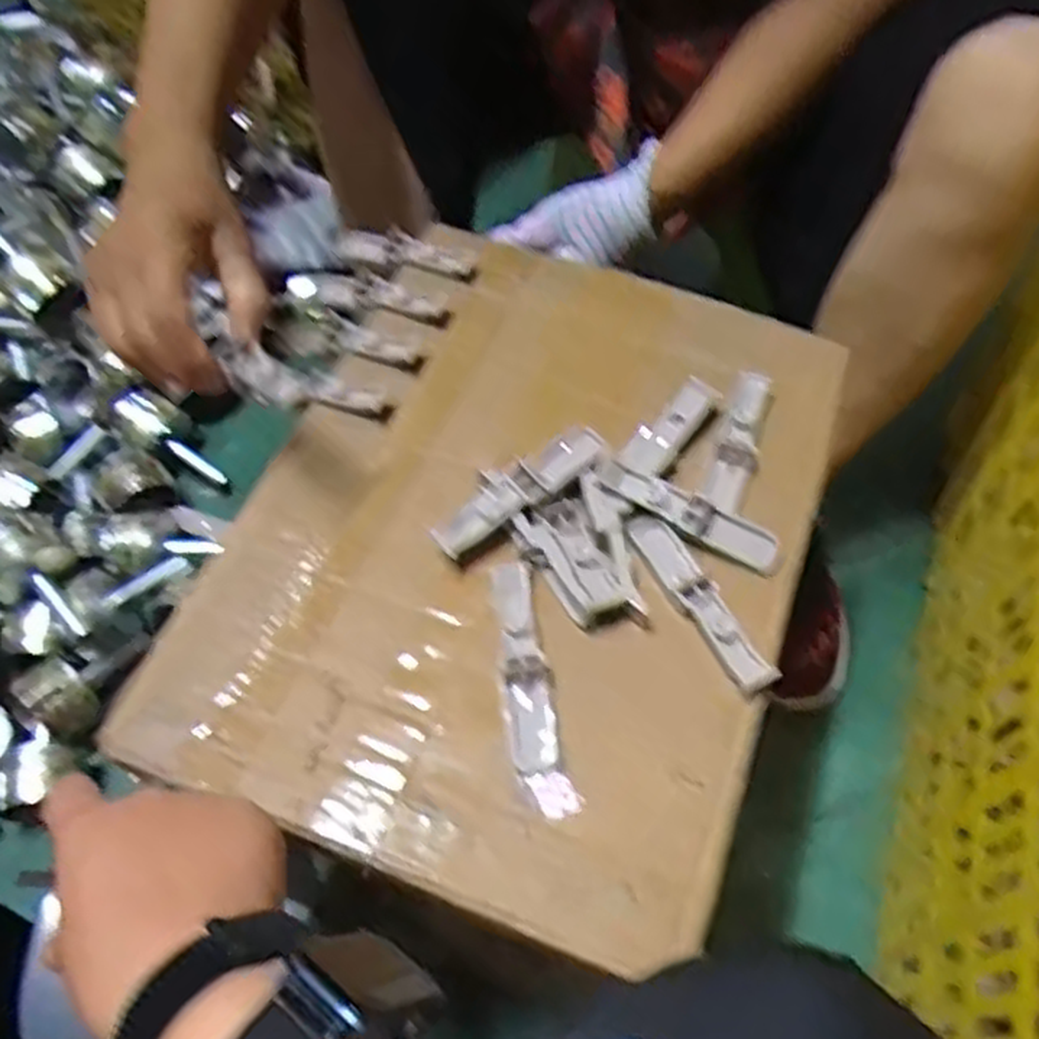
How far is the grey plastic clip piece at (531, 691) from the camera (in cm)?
40.9
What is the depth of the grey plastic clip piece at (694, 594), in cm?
43.3
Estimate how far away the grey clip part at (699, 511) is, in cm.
45.1
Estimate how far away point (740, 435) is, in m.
0.473
